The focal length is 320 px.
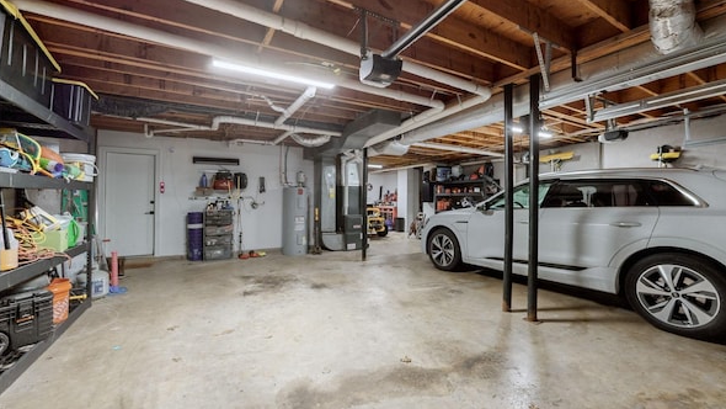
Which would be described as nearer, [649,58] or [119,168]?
[649,58]

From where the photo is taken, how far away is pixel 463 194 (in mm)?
8553

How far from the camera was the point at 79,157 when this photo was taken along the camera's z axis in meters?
2.98

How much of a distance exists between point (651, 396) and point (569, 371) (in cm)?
39

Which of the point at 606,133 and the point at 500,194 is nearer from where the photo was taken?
the point at 500,194

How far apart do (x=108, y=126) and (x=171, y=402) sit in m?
5.31

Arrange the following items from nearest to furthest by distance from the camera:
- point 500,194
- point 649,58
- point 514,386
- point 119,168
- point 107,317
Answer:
point 514,386 < point 649,58 < point 107,317 < point 500,194 < point 119,168

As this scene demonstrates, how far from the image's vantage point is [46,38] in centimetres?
247

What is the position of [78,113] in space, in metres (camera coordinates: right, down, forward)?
(-2.46, -0.78, 2.78)

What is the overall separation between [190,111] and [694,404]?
207 inches

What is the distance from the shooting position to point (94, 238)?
164 inches

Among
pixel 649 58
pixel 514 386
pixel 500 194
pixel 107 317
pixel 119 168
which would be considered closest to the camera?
pixel 514 386

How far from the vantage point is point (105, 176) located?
555 centimetres

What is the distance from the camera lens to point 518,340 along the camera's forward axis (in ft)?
8.25

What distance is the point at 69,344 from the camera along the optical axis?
8.01 ft

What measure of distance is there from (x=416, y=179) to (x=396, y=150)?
5236mm

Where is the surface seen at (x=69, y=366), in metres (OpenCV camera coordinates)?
(-1.92, 1.06, 2.13)

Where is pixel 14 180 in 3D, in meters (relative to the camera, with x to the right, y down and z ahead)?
(-2.08, -0.14, 1.93)

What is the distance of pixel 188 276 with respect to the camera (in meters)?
4.59

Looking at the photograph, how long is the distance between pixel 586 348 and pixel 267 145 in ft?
20.0

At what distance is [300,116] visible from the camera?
192 inches

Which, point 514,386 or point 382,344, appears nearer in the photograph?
point 514,386

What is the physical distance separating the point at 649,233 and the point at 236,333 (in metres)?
3.55
